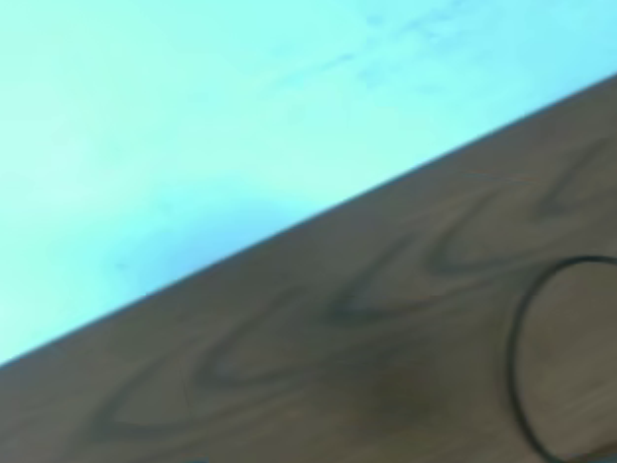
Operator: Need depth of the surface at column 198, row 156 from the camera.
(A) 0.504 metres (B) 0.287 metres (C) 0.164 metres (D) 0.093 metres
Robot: A
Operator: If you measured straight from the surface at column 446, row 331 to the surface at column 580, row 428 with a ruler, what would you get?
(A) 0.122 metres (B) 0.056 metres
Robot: A
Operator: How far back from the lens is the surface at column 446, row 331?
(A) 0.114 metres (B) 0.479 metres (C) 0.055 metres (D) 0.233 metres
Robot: B
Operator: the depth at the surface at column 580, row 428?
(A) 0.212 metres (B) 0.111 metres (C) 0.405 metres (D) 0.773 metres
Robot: C
